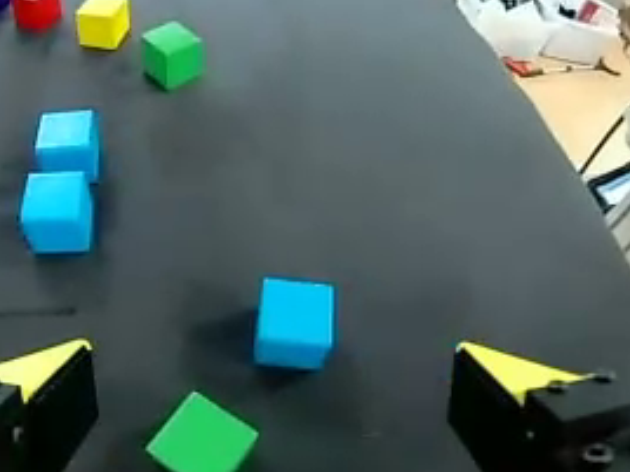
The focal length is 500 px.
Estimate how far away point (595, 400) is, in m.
0.064
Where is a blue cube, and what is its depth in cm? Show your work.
Pixel: (292, 334)
Endpoints: (259, 320), (332, 328)
Size in pixels = sqrt((332 - 259)^2 + (328 - 320)^2) = 73 px
Actual size: about 3.0 cm
Depth = focal length * actual size / size in pixels = 500 * 3.0 / 73 = 20.5 cm
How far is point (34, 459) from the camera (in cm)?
7.0
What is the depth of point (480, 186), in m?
0.303
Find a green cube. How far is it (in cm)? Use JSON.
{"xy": [205, 442], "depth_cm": 16.1}
